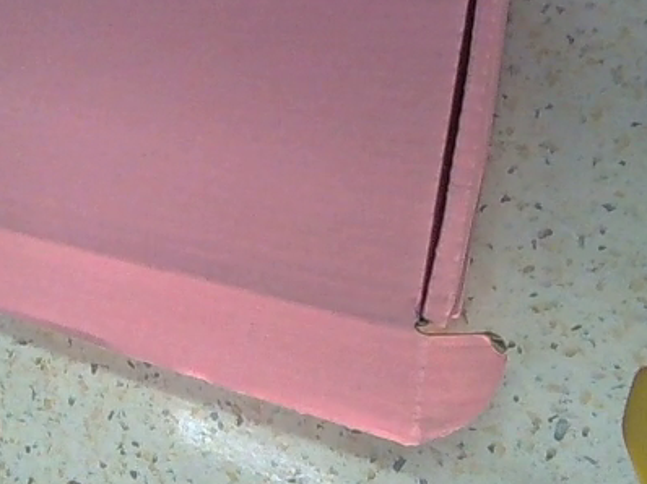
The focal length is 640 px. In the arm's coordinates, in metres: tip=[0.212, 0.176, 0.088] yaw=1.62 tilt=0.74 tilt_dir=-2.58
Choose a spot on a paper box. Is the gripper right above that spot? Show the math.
Paper box: at (195, 106)
Spot straight below the gripper: (403, 359)
Error right in the image ≈ -0.054 m
Error up in the image ≈ 0.063 m
Image right, in the arm's axes = (cos(yaw), sin(yaw)) = (cos(1.62), sin(1.62)) = (-0.049, 0.999)
Image up, in the arm's axes = (-sin(yaw), cos(yaw)) = (-0.999, -0.049)
Move = error right · image right + error up · image up = -0.054 · (-0.049, 0.999) + 0.063 · (-0.999, -0.049) = (-0.060, -0.057) m
Target = tip + move = (0.212, 0.176) + (-0.060, -0.057) = (0.152, 0.119) m
Distance to move = √((-0.060)² + (-0.057)²) = 0.083 m
Lined up (within 0.02 m)? 0.083 ≥ 0.02, so no
